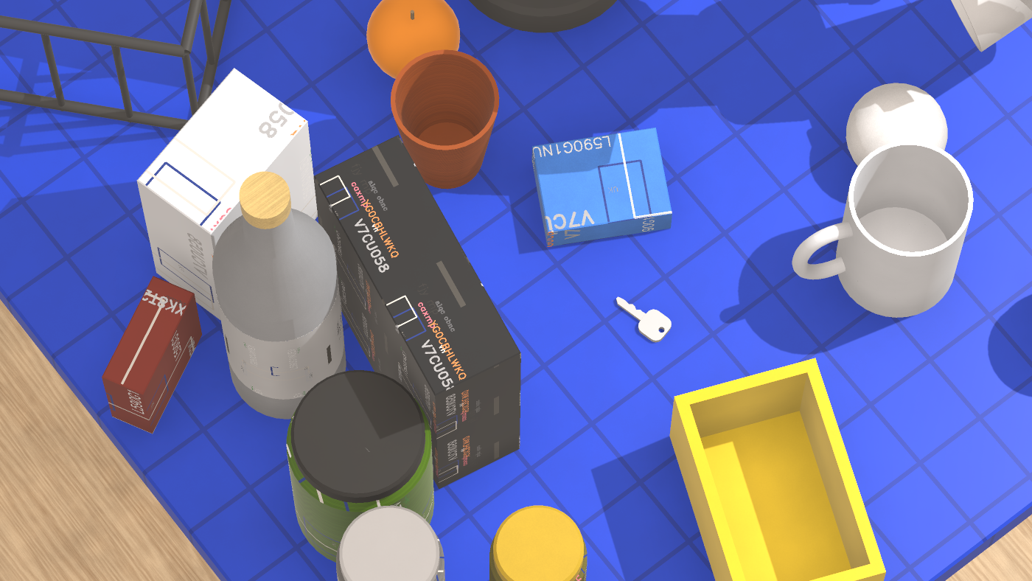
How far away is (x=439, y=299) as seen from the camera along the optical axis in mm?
2653

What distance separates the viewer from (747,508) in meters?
2.801

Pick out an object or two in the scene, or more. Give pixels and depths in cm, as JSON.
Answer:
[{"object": "cup", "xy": [445, 115], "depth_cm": 288.4}, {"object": "box", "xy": [601, 186], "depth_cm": 285.1}]

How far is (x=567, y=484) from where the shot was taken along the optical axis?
9.217 ft

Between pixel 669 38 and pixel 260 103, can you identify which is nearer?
pixel 260 103

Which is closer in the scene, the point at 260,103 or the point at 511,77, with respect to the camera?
the point at 260,103

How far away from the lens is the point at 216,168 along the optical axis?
8.878 ft

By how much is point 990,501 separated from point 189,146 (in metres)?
0.567

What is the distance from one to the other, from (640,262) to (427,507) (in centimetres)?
23.7

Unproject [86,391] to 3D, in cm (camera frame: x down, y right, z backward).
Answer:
(6.6, -28.0, -283.0)

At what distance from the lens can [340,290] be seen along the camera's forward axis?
2804 mm

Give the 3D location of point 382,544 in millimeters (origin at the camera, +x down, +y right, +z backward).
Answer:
(155, -81, -2641)

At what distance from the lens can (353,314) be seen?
280.2 cm

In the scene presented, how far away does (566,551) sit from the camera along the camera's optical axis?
2.656 m

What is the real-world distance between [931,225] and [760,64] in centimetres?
16.1

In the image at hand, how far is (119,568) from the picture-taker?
12.265 ft

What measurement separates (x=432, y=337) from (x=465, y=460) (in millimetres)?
159
